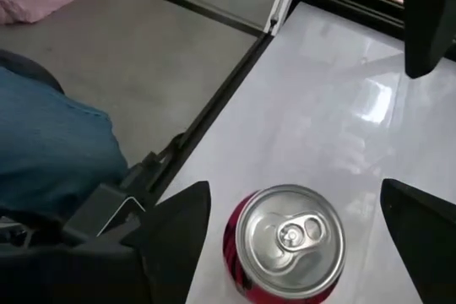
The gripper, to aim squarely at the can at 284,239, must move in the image down.
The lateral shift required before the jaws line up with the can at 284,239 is 0.3 cm to the left.
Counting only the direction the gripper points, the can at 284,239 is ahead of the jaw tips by 1.2 cm.
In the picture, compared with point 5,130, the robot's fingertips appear lower.
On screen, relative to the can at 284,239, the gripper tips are higher.
